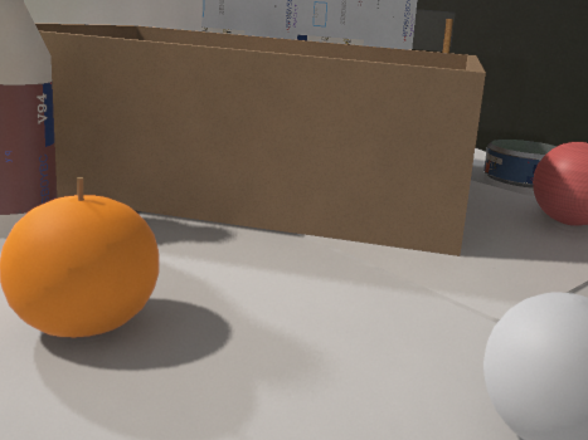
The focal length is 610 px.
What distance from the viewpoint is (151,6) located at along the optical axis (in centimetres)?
96.1

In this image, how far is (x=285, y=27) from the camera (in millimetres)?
769

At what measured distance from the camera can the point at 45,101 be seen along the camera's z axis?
0.388 metres

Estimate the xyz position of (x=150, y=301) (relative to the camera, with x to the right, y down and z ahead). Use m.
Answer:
(-0.073, 0.041, 0.321)

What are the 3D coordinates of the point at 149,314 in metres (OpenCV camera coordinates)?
(-0.070, 0.046, 0.307)

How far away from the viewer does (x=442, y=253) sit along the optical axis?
399 mm

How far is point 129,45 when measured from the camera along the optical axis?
1.361ft

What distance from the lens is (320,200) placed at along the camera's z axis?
411 millimetres

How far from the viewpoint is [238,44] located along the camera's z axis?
0.691m

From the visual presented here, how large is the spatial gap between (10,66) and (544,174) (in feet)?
1.228

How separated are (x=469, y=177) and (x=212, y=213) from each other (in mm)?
179

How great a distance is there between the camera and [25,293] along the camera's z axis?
25.6cm

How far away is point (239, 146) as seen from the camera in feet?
1.362

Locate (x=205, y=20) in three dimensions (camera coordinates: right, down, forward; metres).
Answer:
(-0.110, -0.250, 0.762)

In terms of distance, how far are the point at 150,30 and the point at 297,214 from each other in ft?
1.326
